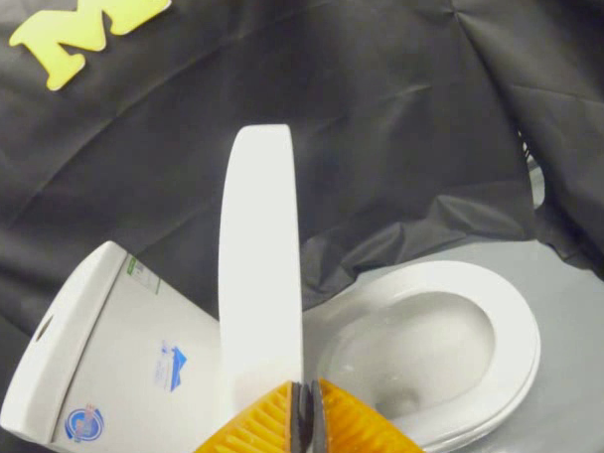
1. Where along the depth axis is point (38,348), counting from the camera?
about 24.7 centimeters
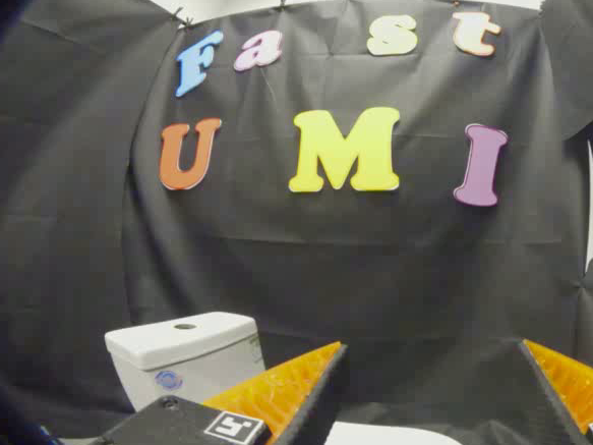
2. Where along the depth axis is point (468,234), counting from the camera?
about 93.4 centimeters
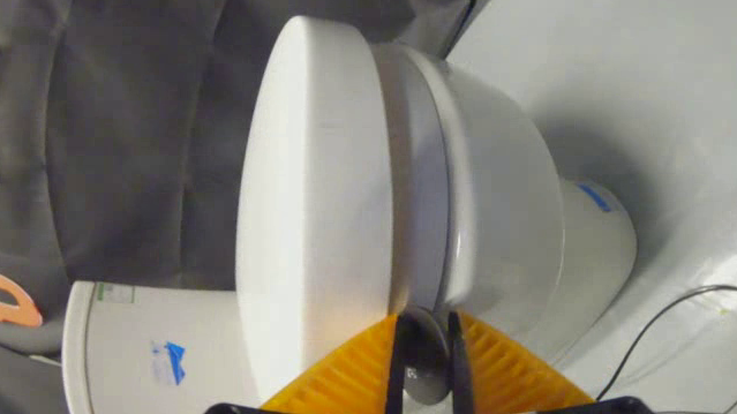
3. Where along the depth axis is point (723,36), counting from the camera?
about 28.0 centimeters
